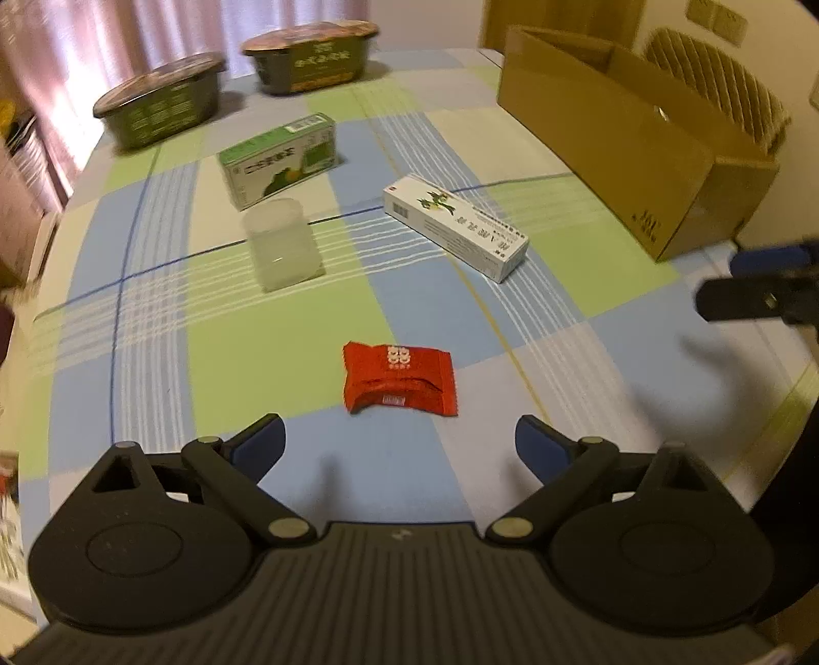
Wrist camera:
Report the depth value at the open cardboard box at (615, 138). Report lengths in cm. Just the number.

30.8

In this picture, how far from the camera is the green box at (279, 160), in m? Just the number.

0.322

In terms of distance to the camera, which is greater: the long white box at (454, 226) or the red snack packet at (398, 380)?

long white box

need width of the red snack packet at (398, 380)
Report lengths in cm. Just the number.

3.9

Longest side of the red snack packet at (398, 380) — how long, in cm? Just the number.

6.9

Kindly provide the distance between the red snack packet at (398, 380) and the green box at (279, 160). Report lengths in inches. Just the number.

9.4

